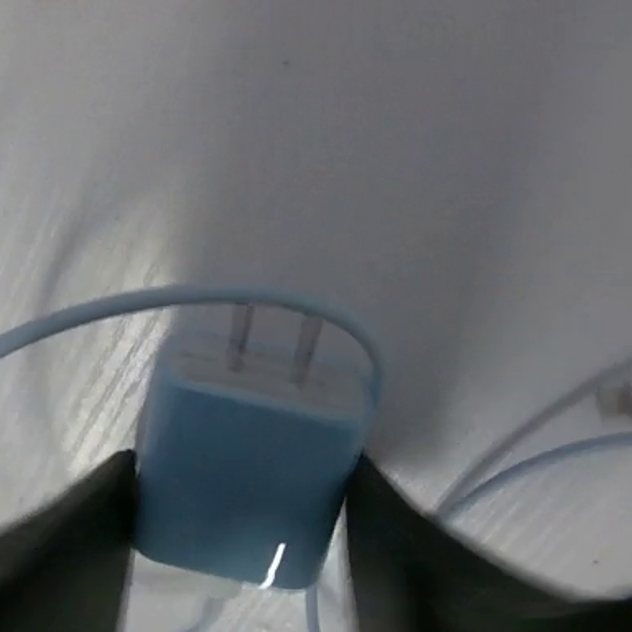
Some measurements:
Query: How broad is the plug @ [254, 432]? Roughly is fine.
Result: about 4cm
